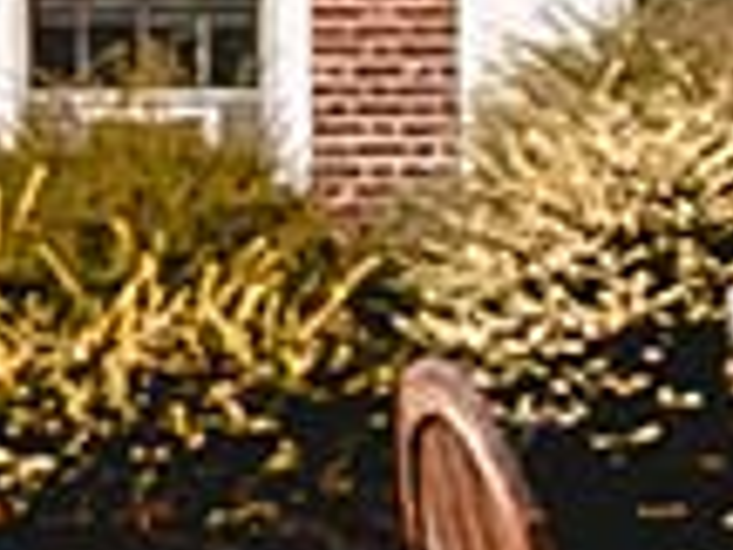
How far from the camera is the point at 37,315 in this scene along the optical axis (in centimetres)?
1853

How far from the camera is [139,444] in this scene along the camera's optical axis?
60.3 ft

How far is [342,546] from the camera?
1850 cm

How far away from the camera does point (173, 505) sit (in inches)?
724

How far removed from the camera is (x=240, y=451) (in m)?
18.4

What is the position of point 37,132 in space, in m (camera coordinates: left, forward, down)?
(0.55, 19.83, -0.24)

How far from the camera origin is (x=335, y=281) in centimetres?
1889

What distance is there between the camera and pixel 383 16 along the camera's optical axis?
22.0m

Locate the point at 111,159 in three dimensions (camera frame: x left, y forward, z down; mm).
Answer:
(407, 19107, -184)

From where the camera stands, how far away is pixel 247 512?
18.4 m

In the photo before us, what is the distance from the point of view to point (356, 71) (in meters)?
22.0
